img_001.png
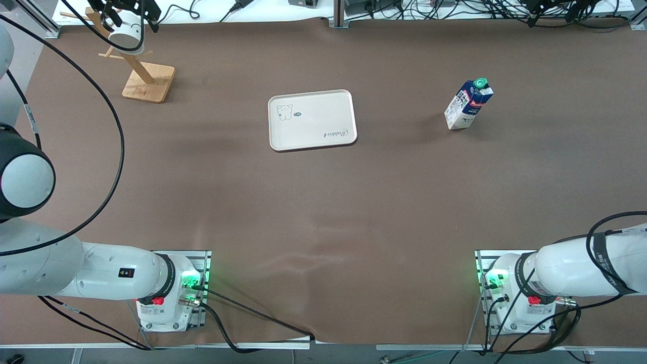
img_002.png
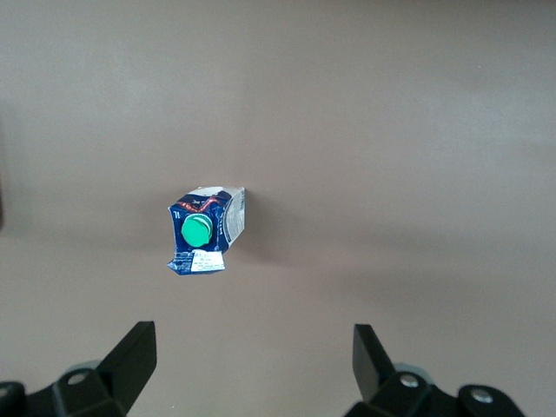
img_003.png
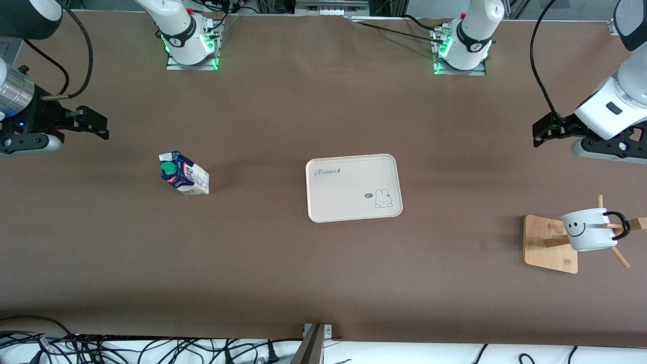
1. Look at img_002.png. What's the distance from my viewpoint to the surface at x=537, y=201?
roughly 55.5 cm
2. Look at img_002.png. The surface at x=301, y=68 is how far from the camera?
roughly 51.0 cm
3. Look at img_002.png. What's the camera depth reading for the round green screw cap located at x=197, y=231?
roughly 35.2 cm
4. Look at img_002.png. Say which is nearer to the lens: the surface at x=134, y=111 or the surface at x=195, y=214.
the surface at x=195, y=214
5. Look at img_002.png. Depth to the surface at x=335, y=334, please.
roughly 60.0 cm
